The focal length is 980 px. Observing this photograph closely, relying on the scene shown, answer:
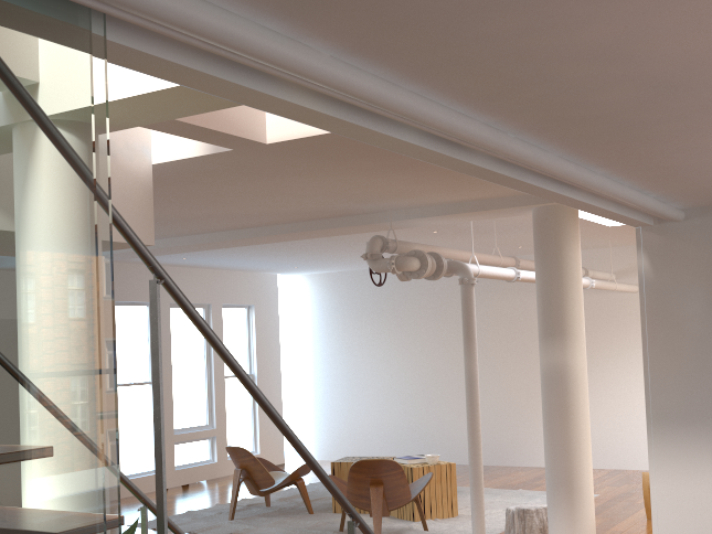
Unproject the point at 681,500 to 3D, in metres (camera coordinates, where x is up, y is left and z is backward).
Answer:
(-1.24, -1.73, -5.23)

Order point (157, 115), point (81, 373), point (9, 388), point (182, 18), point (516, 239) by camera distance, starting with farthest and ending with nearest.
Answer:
point (516, 239)
point (157, 115)
point (182, 18)
point (81, 373)
point (9, 388)

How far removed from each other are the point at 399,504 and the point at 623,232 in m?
4.23

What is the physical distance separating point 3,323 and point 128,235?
0.60m

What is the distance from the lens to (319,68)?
7.08ft

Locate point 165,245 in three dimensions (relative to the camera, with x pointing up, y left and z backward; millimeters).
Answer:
(191, 1700, -8677)

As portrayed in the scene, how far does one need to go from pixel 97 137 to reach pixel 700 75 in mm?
1630

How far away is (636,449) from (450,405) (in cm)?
255

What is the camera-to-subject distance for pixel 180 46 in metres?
2.00

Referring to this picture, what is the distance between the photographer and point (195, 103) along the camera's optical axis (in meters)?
3.51

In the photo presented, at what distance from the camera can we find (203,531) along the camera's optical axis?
9067 mm

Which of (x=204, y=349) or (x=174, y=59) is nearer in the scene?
(x=174, y=59)

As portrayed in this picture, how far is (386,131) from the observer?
9.05 feet

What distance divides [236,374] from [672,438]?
3582mm

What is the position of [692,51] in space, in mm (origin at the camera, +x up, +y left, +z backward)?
(509, -795, -2357)

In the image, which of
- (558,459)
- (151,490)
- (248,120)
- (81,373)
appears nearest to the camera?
(81,373)

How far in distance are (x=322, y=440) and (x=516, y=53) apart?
41.5 ft

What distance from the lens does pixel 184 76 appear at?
6.84 ft

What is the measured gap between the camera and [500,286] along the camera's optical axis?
13231mm

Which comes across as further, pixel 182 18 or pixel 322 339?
pixel 322 339

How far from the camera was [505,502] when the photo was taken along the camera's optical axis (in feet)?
32.9

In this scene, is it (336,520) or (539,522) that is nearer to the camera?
(539,522)

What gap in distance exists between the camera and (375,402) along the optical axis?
46.3 ft
